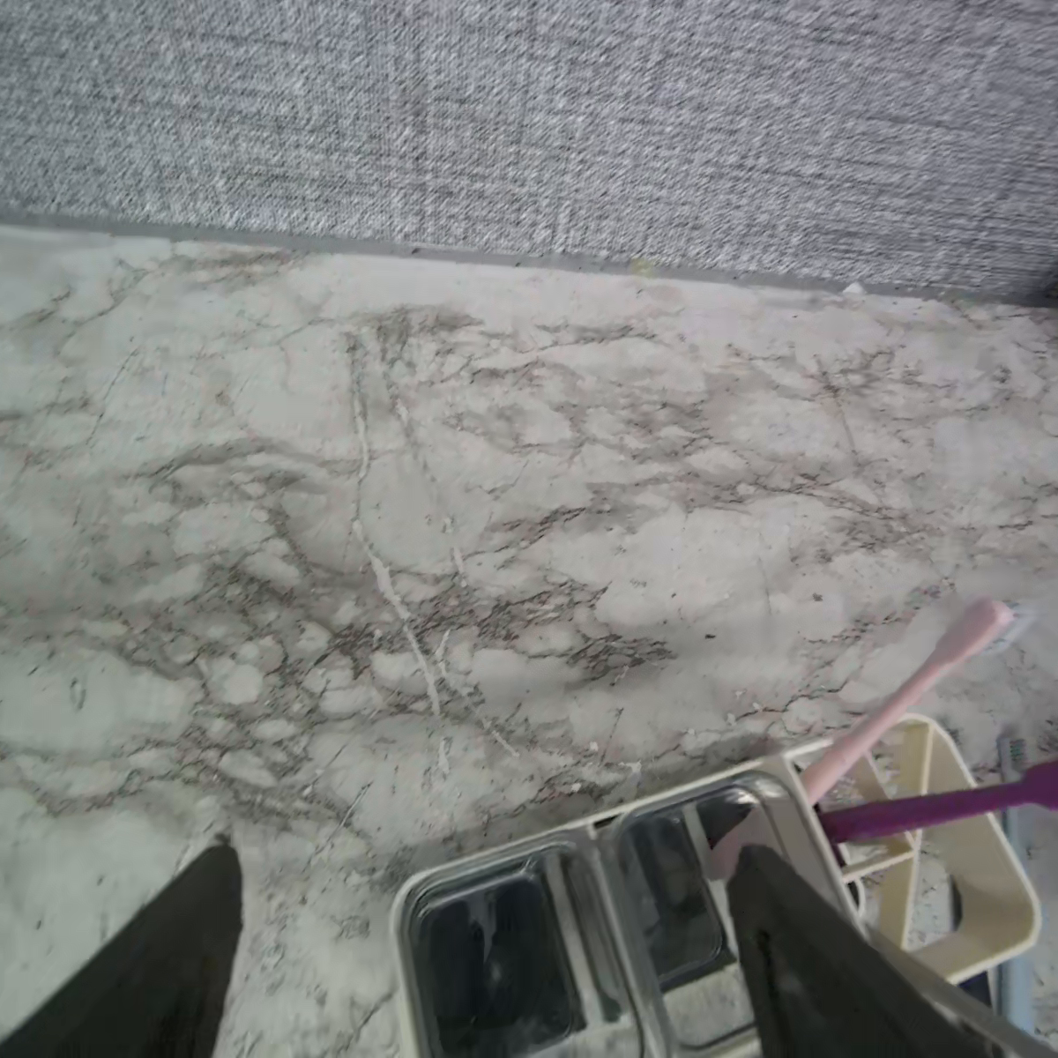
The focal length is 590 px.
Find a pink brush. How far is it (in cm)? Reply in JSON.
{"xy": [909, 697], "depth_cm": 20.0}
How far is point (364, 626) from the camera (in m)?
0.346
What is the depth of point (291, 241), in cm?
48.2
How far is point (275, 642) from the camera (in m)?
0.337
